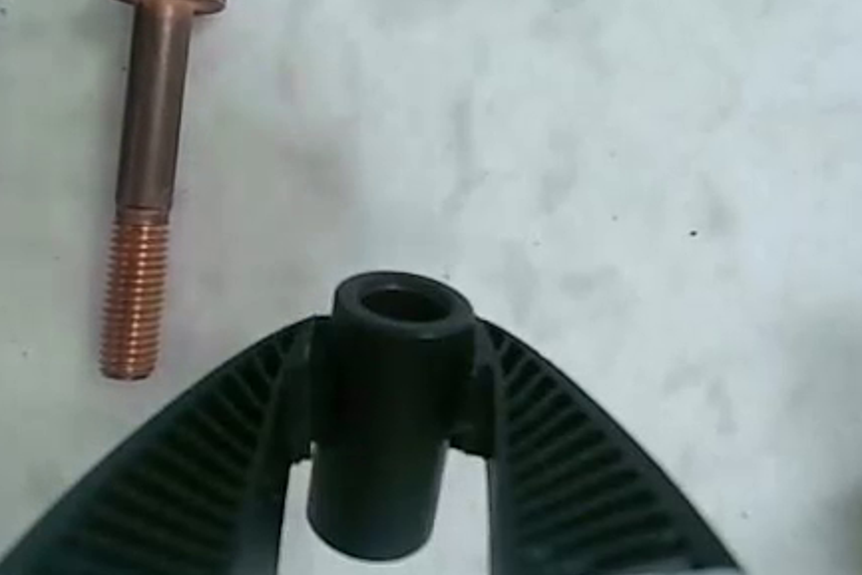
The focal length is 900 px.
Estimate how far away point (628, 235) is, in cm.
15.9
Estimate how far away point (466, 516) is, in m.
0.155
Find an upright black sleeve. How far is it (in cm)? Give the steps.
Pixel: (389, 410)
Edges: (354, 556), (413, 275)
Apparent size = sqrt((413 - 354)**2 + (556 - 275)**2) = 287 px
Physical size ~ 4.0 cm
Distance = focal length * physical size / apparent size = 900 * 4.0 / 287 = 12.5 cm
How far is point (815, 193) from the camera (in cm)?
16.1
